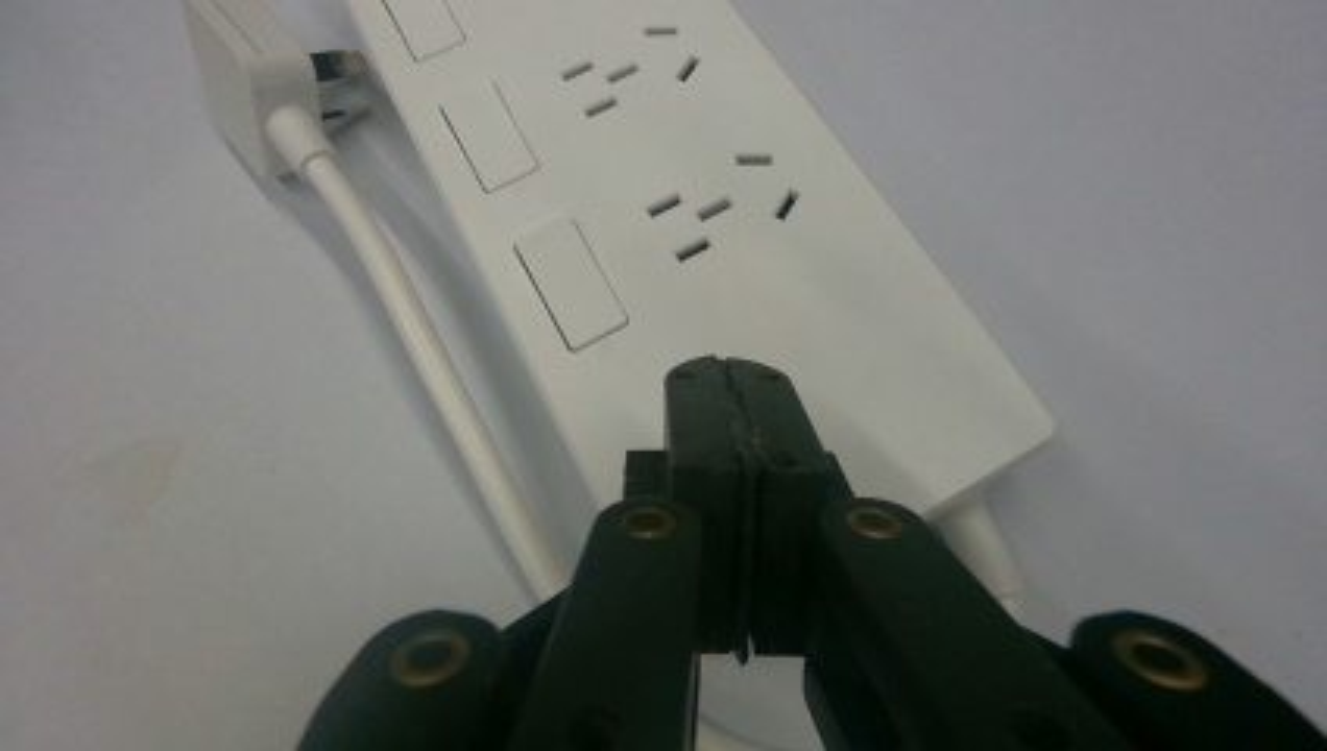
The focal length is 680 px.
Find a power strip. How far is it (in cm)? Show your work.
Pixel: (680, 226)
Opposite edges: (522, 356), (823, 126)
Size in pixels = √((823 - 522)² + (356 - 126)²) = 379 px
Physical size ≈ 8.3 cm
Depth = focal length · physical size / size in pixels = 680 · 8.3 / 379 = 14.9 cm
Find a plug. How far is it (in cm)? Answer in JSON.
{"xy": [261, 70], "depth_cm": 15.3}
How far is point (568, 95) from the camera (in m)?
0.158
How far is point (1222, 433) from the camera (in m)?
0.151
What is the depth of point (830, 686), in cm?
6.6
